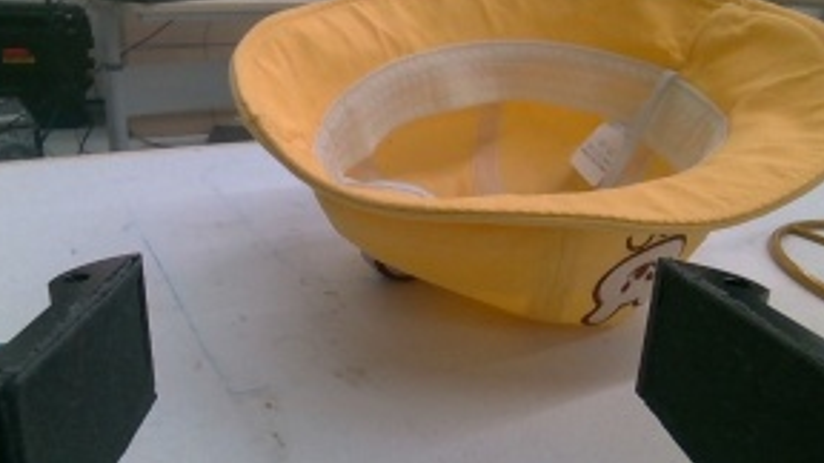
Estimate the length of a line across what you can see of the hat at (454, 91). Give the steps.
Actual size ≈ 18.9 cm
Opposite edges: (260, 24), (778, 205)
Size in the image = √((778 − 260)² + (205 − 24)²) = 549 px
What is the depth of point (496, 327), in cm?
25.0
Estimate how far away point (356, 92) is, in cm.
26.8
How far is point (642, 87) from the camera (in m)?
0.29
